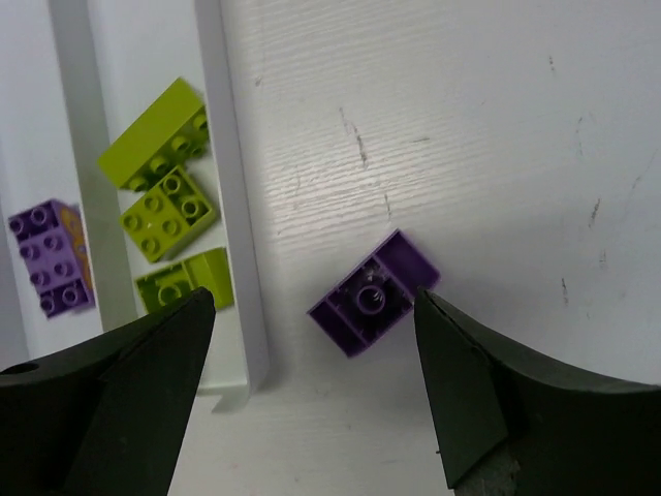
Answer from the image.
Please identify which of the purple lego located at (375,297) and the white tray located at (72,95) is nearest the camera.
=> the purple lego
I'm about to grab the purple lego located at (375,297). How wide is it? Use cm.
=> 3.0 cm
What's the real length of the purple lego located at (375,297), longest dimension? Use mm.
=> 61 mm
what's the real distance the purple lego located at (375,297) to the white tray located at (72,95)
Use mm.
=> 196 mm
